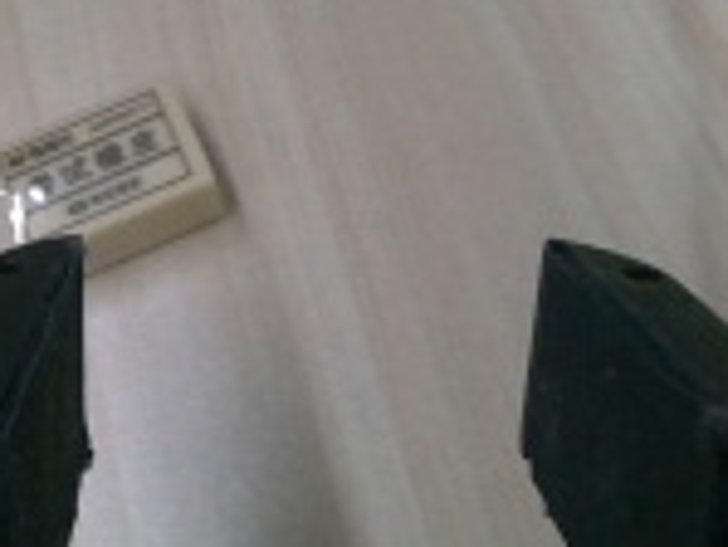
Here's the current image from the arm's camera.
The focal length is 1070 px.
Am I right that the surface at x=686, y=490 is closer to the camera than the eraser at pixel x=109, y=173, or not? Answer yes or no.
yes

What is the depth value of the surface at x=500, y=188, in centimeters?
17.4 cm

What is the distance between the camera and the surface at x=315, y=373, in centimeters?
16.2 cm

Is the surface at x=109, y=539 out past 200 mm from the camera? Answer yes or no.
no

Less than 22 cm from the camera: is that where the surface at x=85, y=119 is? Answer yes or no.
yes

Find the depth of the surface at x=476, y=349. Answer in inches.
6.4 in

